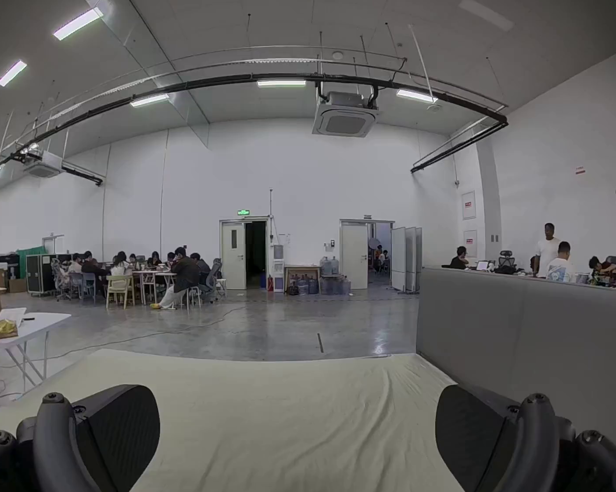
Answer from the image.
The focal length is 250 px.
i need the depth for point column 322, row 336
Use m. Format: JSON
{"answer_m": 3.106}

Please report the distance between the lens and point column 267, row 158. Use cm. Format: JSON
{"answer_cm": 727.6}

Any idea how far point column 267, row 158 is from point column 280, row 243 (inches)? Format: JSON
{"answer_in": 104.5}

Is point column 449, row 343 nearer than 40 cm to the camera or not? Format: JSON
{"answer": false}

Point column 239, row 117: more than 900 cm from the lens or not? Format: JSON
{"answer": false}

